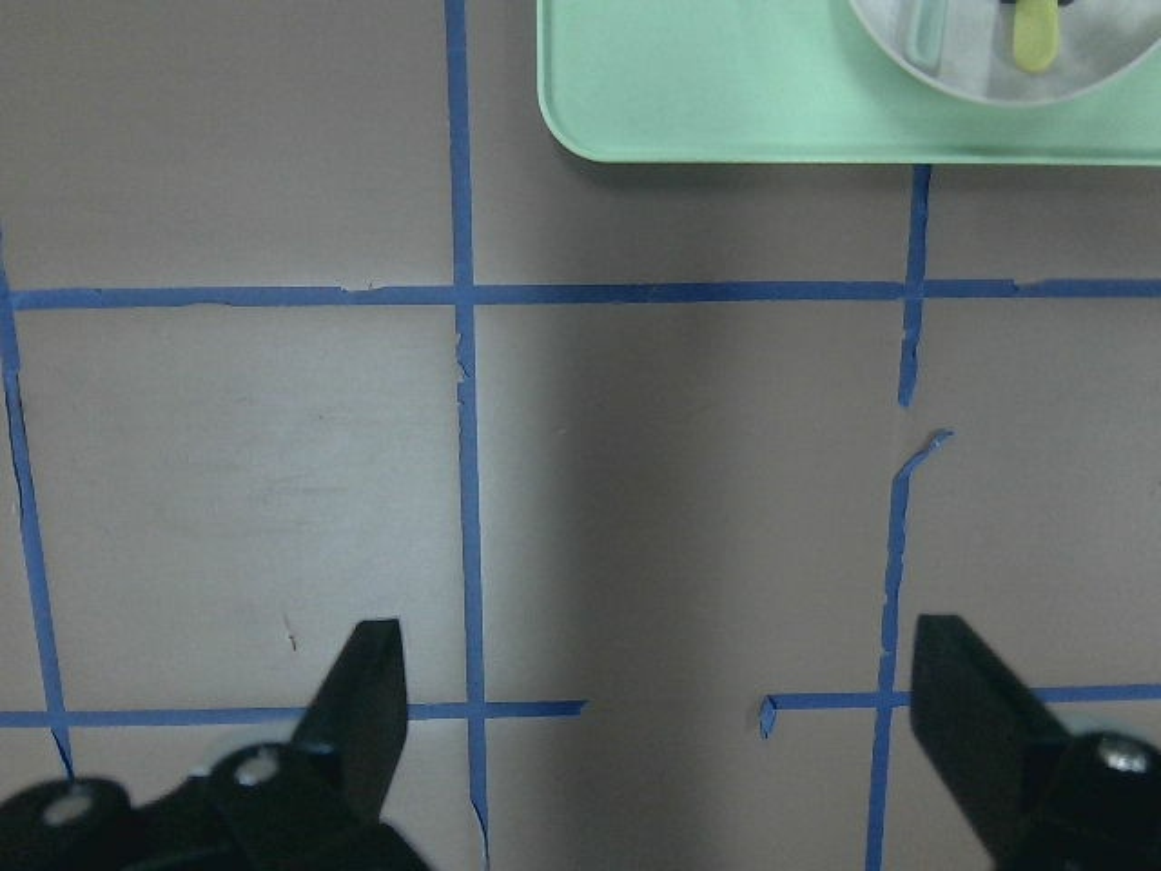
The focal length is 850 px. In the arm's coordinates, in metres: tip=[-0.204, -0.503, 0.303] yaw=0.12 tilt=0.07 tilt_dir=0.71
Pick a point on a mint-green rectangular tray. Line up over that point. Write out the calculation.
Mint-green rectangular tray: pixel (646, 80)
Going straight down, the gripper lands at: (598, 410)
Gap right in the picture ≈ 0.026 m
Gap up in the picture ≈ 0.166 m
Picture right, in the arm's axes = (cos(yaw), sin(yaw)) = (cos(0.12), sin(0.12)) = (0.993, 0.120)
Picture up, in the arm's axes = (-sin(yaw), cos(yaw)) = (-0.120, 0.993)
Move = gap right × picture right + gap up × picture up = 0.026 × (0.993, 0.120) + 0.166 × (-0.120, 0.993) = (0.006, 0.168) m
New position = tip + move = (-0.204, -0.503) + (0.006, 0.168) = (-0.198, -0.335) m
Distance to move = √(0.006² + 0.168²) = 0.168 m
Lined up before moving (within 0.02 m)? 0.168 ≥ 0.02, so no
